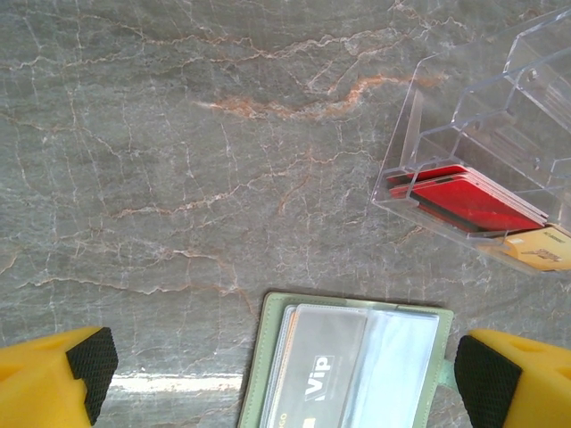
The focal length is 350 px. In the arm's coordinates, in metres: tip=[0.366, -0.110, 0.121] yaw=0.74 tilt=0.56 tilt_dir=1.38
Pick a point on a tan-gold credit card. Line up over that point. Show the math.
Tan-gold credit card: pixel (544, 249)
Where the gripper would land: (197, 257)
Error right in the image ≈ 0.248 m
Error up in the image ≈ -0.016 m, ignoring height (the point only appears above the landing spot because of the viewpoint)
Image right, in the arm's axes = (cos(yaw), sin(yaw)) = (cos(0.74), sin(0.74)) = (0.738, 0.674)
Image up, in the arm's axes = (-sin(yaw), cos(yaw)) = (-0.674, 0.738)
Move = error right × image right + error up × image up = 0.248 × (0.738, 0.674) + (-0.016) × (-0.674, 0.738) = (0.194, 0.155) m
New position = tip + move = (0.366, -0.110) + (0.194, 0.155) = (0.560, 0.045) m
Length of the move = √(0.194² + 0.155²) = 0.248 m
Lined up before the move (within 0.02 m)? 0.248 ≥ 0.02, so no
